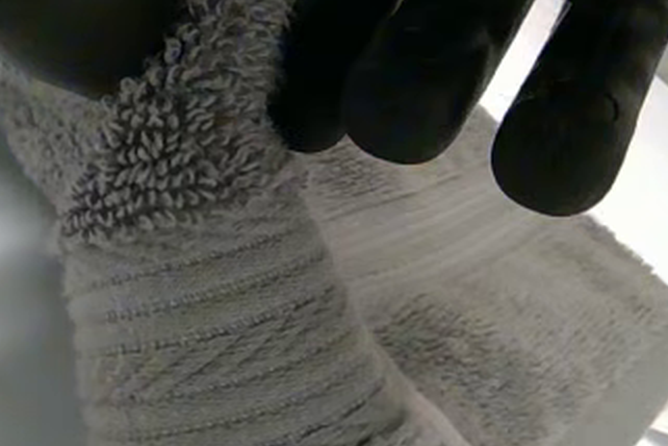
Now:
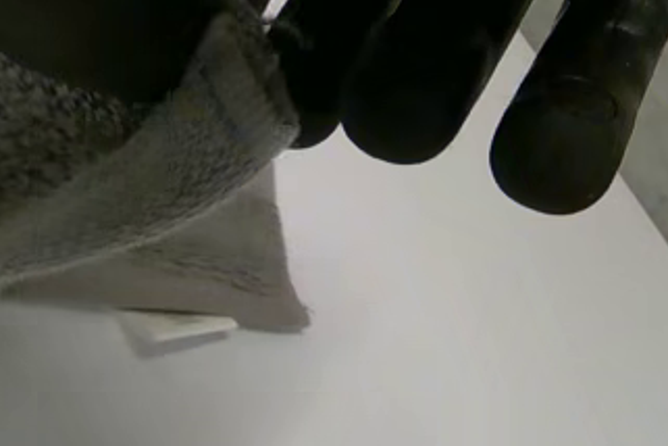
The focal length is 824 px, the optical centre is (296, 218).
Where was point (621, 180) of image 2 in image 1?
out of view
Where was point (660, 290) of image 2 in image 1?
out of view
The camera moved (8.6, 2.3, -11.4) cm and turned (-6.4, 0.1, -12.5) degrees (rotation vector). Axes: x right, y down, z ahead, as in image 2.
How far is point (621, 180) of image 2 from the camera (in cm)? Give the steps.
Same point in image 1: out of view, so can't triangulate
Depth ~ 72.2 cm
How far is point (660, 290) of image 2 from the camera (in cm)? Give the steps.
Same point in image 1: out of view, so can't triangulate
Depth ~ 64.5 cm
